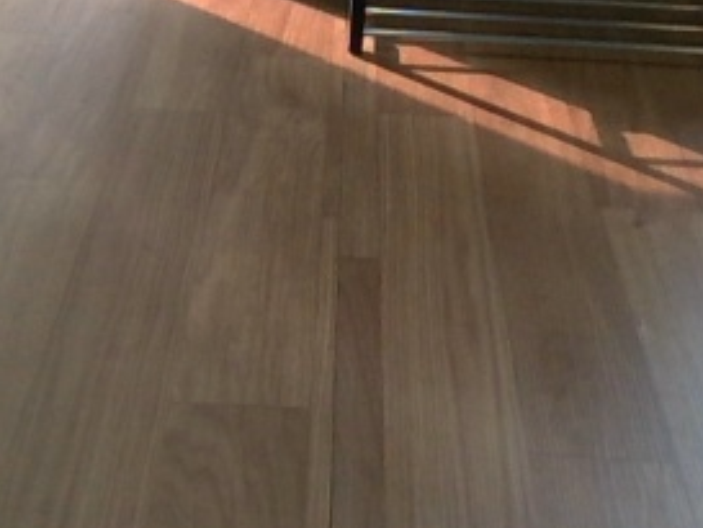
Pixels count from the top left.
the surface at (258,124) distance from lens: 108.2 centimetres
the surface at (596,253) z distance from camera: 93.4 centimetres
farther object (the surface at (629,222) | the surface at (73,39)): the surface at (73,39)
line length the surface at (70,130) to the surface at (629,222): 56.8 centimetres
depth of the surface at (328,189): 99.4 centimetres
